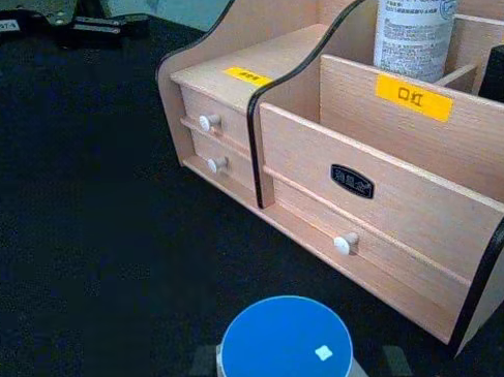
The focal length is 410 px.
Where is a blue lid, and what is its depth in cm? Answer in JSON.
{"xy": [286, 353], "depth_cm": 16.5}
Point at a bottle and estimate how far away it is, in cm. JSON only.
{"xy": [417, 10], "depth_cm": 22.1}
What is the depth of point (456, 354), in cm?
21.5
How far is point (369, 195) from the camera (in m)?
0.223
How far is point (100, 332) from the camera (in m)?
0.247
